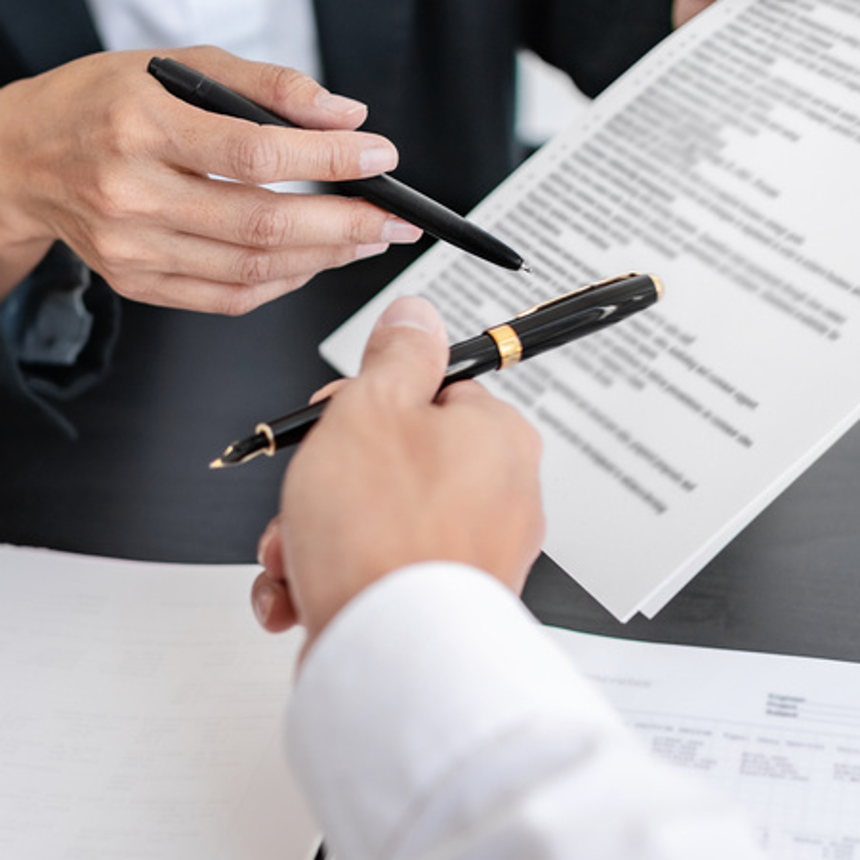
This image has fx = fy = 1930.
From the viewpoint of this photo, the pen clip at (571, 296) is 55.3 cm away.
Looking through the camera, the spot at pixel (634, 136) is about 64.2 cm away.
Seen from the camera, the black pen at (483, 353) lies at a depth of 53.1 cm.
